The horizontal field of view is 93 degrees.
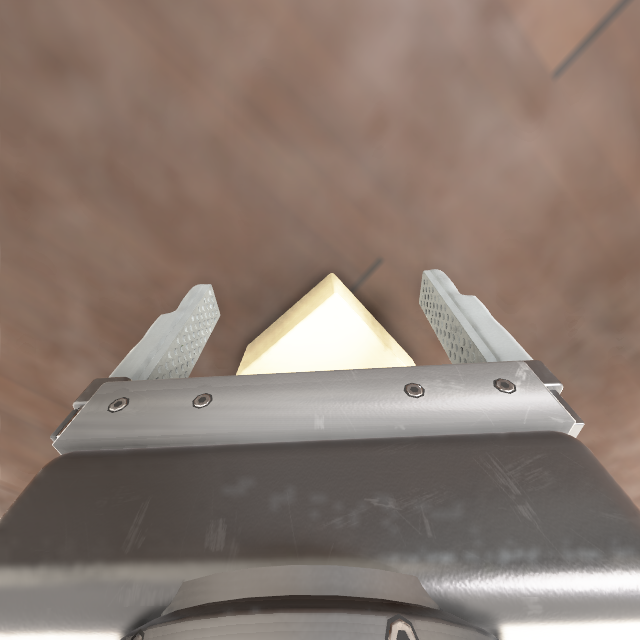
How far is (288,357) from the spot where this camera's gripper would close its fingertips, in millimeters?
40

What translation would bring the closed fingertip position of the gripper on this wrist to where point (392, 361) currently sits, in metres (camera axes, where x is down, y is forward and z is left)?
(0.038, 0.010, -0.043)

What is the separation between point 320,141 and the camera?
161 mm

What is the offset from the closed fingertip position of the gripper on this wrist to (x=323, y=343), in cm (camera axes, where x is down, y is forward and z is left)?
(2.7, 0.4, -0.3)

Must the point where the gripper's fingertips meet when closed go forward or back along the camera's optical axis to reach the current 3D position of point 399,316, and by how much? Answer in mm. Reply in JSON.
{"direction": "forward", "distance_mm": 42}

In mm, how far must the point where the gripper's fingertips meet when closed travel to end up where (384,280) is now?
54

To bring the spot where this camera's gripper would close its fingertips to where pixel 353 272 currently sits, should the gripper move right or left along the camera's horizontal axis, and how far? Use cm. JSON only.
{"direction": "right", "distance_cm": 2.3}

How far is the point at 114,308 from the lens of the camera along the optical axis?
0.652 feet

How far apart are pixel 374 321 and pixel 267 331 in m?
0.070

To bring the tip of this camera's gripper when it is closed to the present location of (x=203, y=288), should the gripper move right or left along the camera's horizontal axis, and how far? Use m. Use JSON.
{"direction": "left", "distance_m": 0.059}

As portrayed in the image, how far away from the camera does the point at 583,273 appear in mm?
195

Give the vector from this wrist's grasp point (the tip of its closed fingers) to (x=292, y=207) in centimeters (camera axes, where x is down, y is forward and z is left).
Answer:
(-5.1, 1.1, 1.4)

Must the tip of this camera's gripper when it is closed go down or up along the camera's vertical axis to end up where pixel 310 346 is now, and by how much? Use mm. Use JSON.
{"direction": "down", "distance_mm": 29}

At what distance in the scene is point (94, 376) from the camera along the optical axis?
221mm

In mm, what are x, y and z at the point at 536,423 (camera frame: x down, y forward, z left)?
(21, 61, -44)

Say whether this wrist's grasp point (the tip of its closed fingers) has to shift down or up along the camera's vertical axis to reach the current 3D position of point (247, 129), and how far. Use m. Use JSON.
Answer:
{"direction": "up", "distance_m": 0.085}

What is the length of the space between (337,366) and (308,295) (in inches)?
1.89

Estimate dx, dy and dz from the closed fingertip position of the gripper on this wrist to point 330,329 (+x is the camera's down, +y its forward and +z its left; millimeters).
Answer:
(19, 0, -7)

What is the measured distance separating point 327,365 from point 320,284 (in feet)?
0.165

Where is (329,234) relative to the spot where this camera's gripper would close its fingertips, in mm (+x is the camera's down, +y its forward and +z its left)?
(-37, 18, -7)
